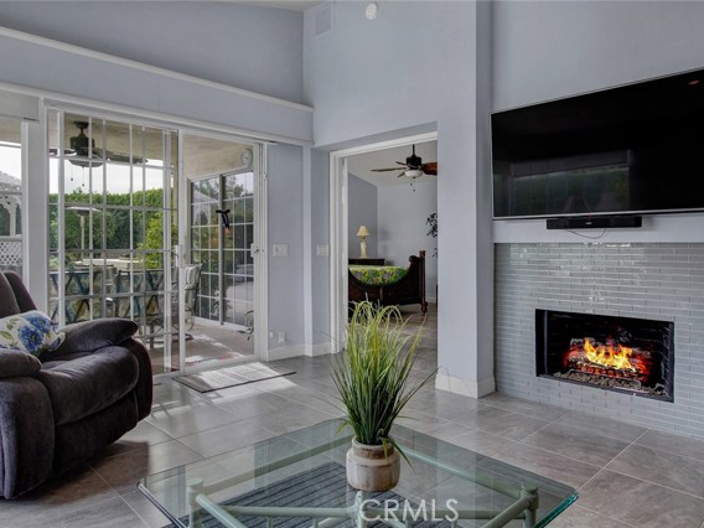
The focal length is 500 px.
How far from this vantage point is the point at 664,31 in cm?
299

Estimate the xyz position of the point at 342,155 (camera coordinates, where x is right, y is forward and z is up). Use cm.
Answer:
(-10, 518, 113)

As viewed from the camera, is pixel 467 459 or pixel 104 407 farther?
pixel 104 407

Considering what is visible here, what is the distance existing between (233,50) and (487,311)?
3.25 metres

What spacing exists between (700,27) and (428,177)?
22.3ft

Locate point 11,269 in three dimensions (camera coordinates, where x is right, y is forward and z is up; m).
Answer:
(-2.33, 3.40, -0.04)

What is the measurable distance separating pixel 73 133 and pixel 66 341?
5.47ft

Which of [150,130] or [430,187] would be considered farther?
[430,187]

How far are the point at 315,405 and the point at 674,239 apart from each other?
253 centimetres

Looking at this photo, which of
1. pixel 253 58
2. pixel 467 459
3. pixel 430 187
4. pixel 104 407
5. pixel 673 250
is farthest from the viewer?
pixel 430 187

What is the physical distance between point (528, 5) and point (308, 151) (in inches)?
93.7

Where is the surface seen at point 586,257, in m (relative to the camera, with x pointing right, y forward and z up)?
(1.60, 3.41, 0.05)

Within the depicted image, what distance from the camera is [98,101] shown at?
3598mm

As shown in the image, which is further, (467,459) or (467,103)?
(467,103)

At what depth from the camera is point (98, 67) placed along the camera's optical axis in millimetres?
3598

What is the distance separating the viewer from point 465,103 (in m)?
3.73

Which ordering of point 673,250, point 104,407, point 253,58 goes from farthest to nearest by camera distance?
point 253,58, point 673,250, point 104,407

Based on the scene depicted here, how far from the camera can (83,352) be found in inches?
113

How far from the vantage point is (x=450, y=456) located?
190 centimetres

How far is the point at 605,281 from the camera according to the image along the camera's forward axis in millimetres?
3329

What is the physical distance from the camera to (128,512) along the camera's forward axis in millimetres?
2093

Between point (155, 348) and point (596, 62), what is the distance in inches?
155

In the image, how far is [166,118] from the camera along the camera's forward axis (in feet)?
13.1
